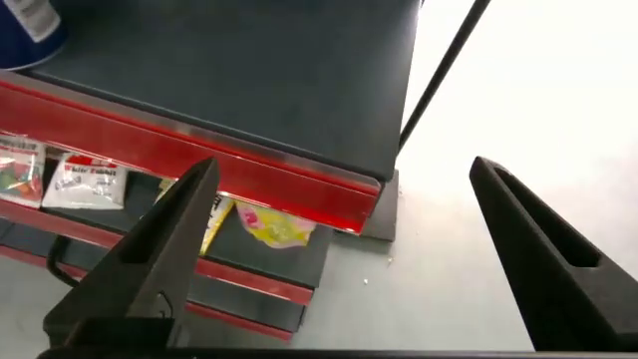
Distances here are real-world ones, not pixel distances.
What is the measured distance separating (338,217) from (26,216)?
26.32 inches

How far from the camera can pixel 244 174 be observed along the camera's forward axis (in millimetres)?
210

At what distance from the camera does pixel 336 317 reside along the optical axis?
1.063 meters

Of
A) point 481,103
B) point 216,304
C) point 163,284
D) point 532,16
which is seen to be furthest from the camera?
point 532,16

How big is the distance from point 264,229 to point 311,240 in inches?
3.93

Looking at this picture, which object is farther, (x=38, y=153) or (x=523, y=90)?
(x=523, y=90)

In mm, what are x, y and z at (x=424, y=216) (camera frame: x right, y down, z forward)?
(401, 137, 1233)

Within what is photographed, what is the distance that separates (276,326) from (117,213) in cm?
52.2

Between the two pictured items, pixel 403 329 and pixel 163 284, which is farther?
pixel 403 329

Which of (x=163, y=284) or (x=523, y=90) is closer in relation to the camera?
(x=163, y=284)

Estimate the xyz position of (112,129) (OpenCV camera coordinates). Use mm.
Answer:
(-131, -33, 208)

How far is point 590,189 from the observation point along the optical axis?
140.6cm

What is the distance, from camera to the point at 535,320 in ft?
0.273

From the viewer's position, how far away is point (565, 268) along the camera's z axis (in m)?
0.073

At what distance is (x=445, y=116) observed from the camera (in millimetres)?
1429

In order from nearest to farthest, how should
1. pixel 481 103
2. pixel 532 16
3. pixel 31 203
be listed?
pixel 31 203
pixel 481 103
pixel 532 16

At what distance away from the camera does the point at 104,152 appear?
8.73 inches

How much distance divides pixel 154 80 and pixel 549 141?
1.707m

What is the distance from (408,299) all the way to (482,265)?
1.047 feet

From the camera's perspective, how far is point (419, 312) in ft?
3.644

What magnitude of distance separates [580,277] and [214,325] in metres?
1.038

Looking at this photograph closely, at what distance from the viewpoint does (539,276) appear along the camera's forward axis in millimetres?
81

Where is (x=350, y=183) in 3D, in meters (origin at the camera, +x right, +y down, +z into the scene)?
(0.020, 0.002, 0.201)
